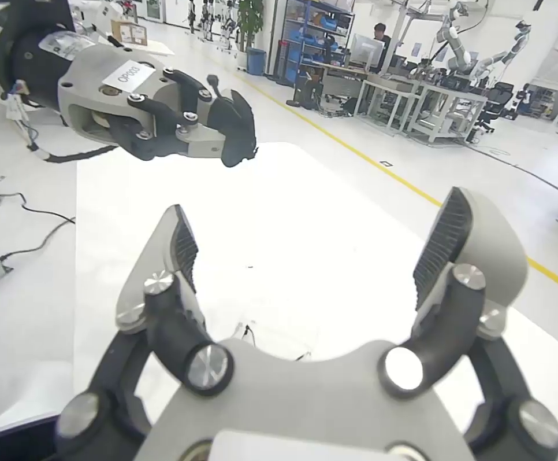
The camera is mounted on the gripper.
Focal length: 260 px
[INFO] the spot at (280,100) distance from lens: 13.2 ft
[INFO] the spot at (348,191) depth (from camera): 2.2 ft
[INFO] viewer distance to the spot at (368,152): 9.3 ft
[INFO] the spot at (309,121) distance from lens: 11.3 ft
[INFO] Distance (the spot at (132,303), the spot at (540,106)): 24.2 ft
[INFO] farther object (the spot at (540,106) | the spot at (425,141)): The spot at (540,106)
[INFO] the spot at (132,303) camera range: 0.3 ft
